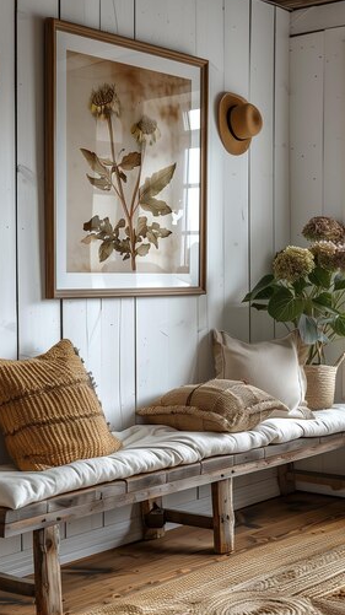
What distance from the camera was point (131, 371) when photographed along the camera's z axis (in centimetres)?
423

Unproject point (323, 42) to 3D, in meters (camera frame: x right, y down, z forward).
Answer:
(0.75, -1.32, 5.06)

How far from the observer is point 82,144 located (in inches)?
155

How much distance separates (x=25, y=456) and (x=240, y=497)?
1.68m

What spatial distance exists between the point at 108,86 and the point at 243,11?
1118 mm

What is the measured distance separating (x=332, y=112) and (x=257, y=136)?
41cm

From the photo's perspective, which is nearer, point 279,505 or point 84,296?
point 84,296

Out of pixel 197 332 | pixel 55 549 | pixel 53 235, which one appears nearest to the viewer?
pixel 55 549

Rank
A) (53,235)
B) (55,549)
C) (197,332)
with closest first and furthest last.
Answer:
(55,549) → (53,235) → (197,332)

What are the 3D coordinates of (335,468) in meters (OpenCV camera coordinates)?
(0.83, 0.81, 5.10)

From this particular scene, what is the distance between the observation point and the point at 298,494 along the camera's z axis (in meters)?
5.16

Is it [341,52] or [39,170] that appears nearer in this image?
[39,170]

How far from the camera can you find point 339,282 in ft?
15.5

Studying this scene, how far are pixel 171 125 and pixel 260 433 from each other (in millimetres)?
1371

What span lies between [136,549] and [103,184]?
148cm

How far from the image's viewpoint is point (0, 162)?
11.9ft

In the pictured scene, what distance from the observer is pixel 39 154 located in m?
3.79

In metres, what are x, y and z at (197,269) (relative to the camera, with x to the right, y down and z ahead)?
(0.11, -0.17, 4.56)

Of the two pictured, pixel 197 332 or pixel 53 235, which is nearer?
pixel 53 235

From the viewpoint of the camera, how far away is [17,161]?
12.2 ft

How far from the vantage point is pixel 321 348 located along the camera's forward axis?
4855 millimetres

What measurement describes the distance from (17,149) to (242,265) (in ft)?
5.03

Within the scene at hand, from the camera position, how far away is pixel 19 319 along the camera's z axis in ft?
12.2
